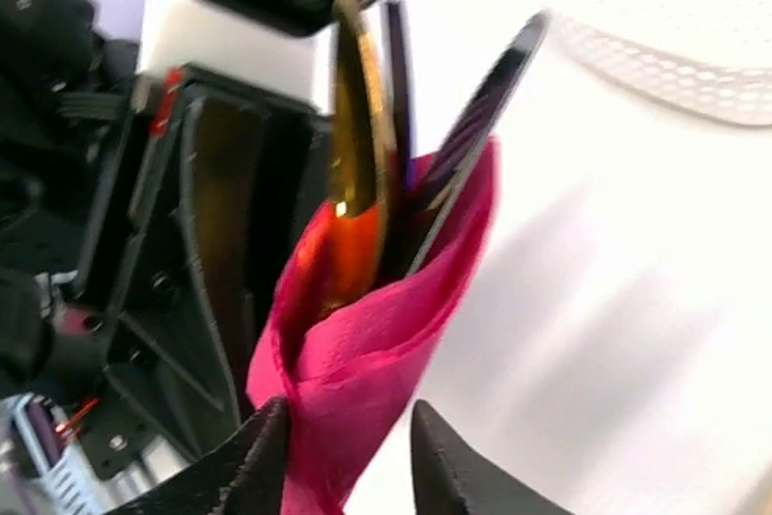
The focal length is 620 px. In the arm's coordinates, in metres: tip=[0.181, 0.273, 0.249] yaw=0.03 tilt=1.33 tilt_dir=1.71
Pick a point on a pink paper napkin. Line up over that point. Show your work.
Pink paper napkin: pixel (347, 371)
Spot straight below the gripper: (347, 412)
Offset right in the image ≈ 0.005 m
Offset up in the image ≈ 0.006 m
Image right, in the arm's axes = (cos(yaw), sin(yaw)) = (cos(0.03), sin(0.03)) = (1.000, 0.030)
Image up, in the arm's axes = (-sin(yaw), cos(yaw)) = (-0.030, 1.000)
Move = offset right * image right + offset up * image up = 0.005 * (1.000, 0.030) + 0.006 * (-0.030, 1.000) = (0.005, 0.006) m
New position = tip + move = (0.181, 0.273) + (0.005, 0.006) = (0.186, 0.279) m
Distance to move = sqrt(0.005^2 + 0.006^2) = 0.008 m
Lined up to begin with (within 0.02 m)? 0.008 < 0.02, so yes
